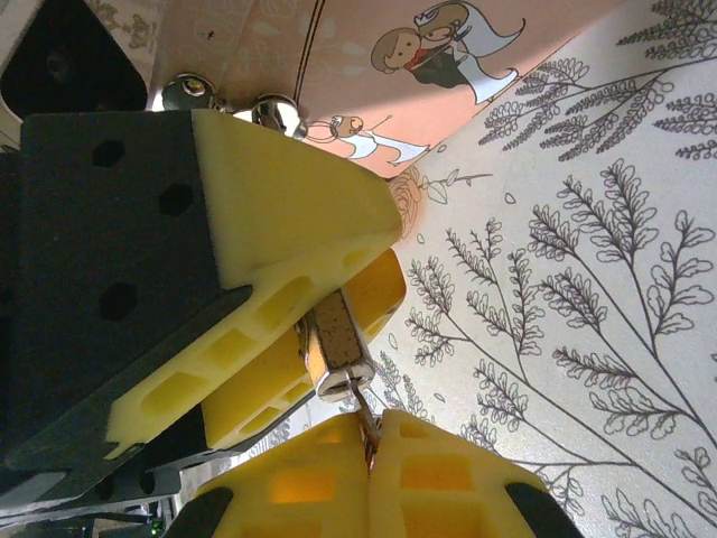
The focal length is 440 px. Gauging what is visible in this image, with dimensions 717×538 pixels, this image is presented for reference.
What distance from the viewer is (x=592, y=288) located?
9.3 centimetres

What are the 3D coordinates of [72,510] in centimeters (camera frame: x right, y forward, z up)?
(-5.7, 8.5, -4.8)

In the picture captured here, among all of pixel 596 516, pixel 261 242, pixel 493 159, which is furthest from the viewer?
pixel 493 159

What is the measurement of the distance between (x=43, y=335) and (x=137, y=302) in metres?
0.014

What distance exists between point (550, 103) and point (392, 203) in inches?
2.10

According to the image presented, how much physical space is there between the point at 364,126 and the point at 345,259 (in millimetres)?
68

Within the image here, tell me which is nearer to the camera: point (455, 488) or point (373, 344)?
point (455, 488)

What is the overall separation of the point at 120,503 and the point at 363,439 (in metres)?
0.063

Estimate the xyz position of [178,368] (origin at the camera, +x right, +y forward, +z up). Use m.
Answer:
(-0.028, 0.066, -0.015)

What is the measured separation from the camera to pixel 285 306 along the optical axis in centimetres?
7.6

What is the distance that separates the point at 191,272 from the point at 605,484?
0.286ft

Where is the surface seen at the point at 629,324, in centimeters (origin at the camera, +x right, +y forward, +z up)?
(5.3, 8.5, -1.1)

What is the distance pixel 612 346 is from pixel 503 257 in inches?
1.41

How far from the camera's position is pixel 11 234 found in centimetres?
7.5

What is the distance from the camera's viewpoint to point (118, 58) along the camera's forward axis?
13.3 cm

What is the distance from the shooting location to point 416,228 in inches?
5.88

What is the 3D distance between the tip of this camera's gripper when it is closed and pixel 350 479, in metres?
0.029

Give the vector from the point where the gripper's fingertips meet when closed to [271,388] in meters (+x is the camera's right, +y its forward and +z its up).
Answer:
(-0.023, 0.012, 0.007)

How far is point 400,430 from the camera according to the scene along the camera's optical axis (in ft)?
0.268

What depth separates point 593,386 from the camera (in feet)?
0.296

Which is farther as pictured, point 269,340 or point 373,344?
point 373,344

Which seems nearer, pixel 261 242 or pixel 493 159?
pixel 261 242

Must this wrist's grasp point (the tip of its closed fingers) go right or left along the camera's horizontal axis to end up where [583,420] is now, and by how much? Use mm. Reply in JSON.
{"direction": "right", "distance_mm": 45}

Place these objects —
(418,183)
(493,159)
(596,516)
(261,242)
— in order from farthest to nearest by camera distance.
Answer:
(418,183), (493,159), (596,516), (261,242)

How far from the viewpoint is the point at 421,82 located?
0.380ft

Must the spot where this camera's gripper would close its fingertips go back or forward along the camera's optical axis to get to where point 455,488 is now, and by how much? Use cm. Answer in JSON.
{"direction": "back", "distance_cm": 2.0}

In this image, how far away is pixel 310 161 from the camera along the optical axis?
0.079 meters
